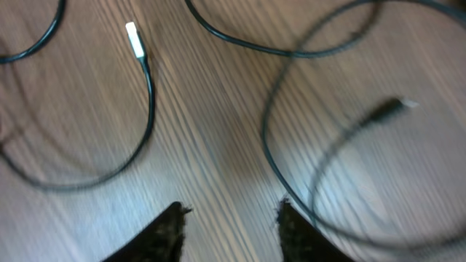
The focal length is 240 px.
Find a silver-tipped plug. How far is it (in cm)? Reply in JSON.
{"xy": [133, 33], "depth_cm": 20.5}
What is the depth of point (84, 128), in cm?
23.5
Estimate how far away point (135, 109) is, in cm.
23.0
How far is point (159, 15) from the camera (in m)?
0.23
